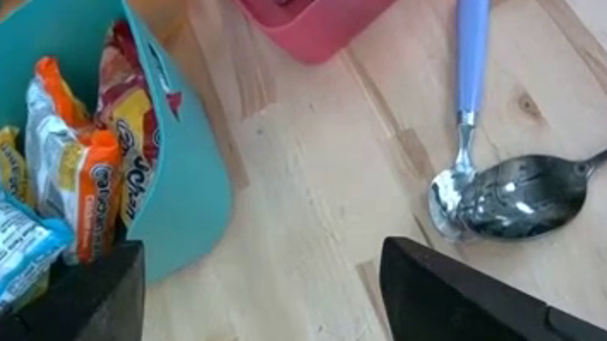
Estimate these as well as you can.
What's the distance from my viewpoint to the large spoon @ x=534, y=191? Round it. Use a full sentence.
The distance from the camera to the large spoon @ x=534, y=191 is 31 cm.
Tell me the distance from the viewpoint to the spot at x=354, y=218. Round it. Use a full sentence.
The spot at x=354, y=218 sits 35 cm from the camera.
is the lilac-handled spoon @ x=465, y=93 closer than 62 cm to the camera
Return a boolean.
True
